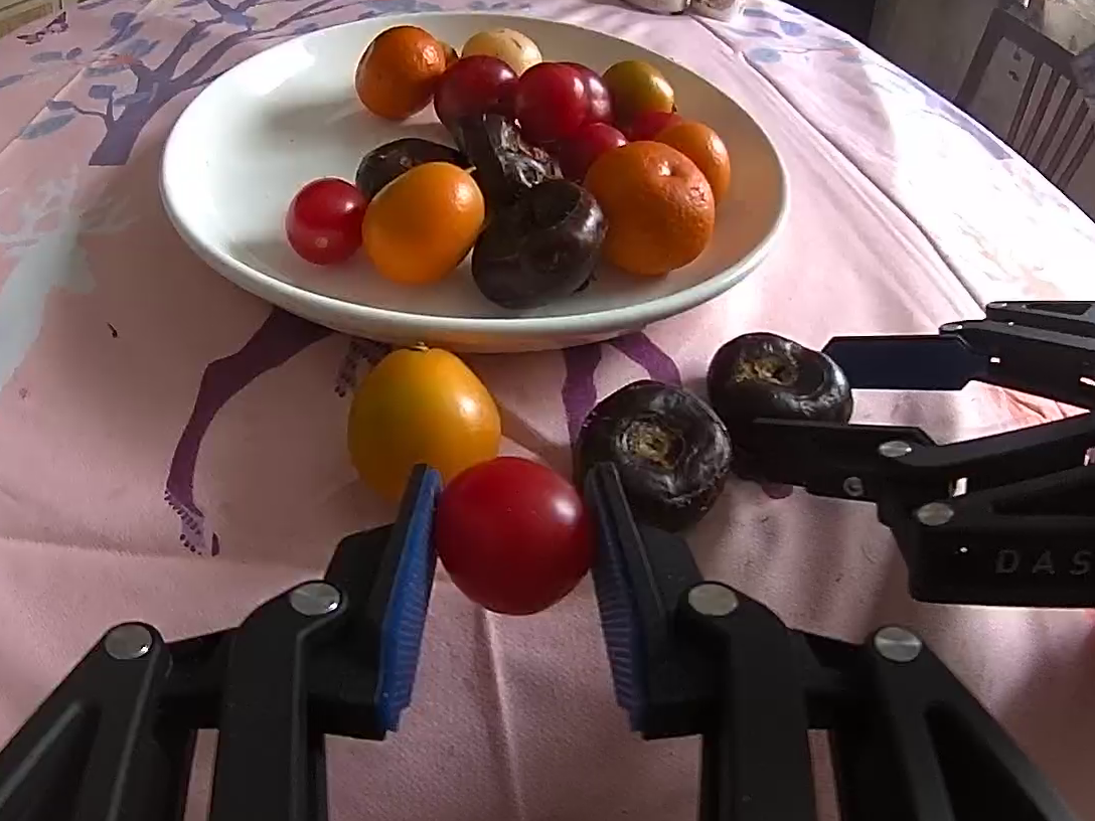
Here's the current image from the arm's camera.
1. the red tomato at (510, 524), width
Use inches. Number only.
1.1
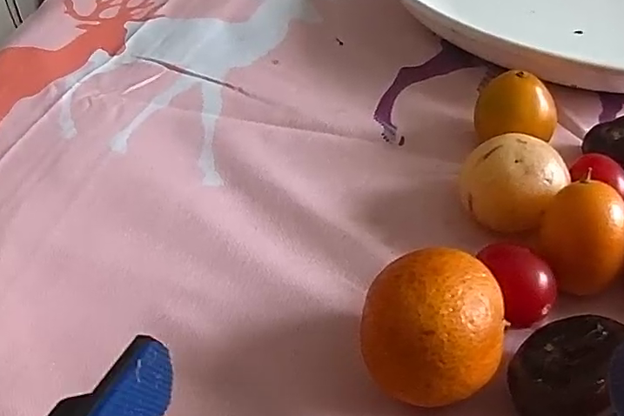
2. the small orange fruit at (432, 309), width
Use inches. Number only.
1.6
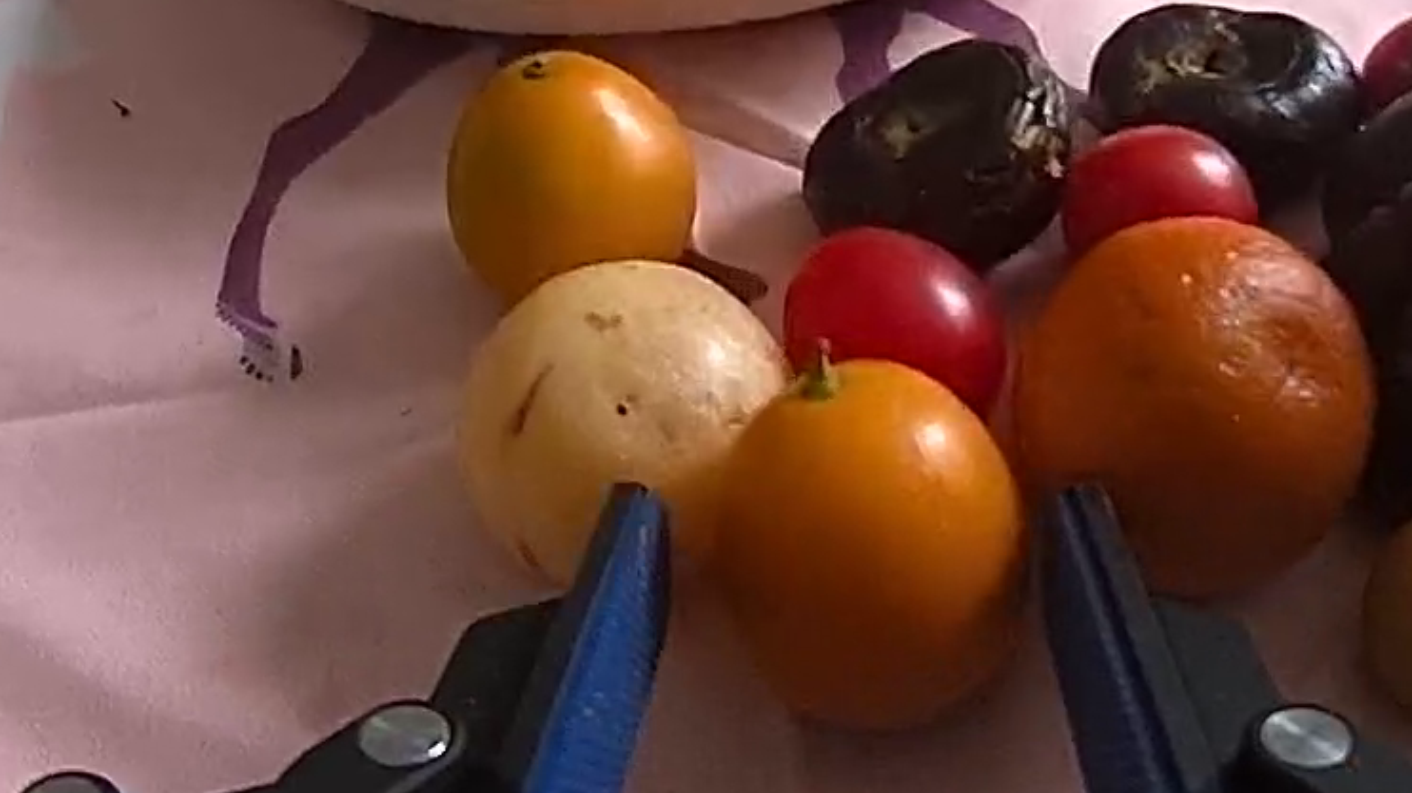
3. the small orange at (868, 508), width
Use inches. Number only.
1.2
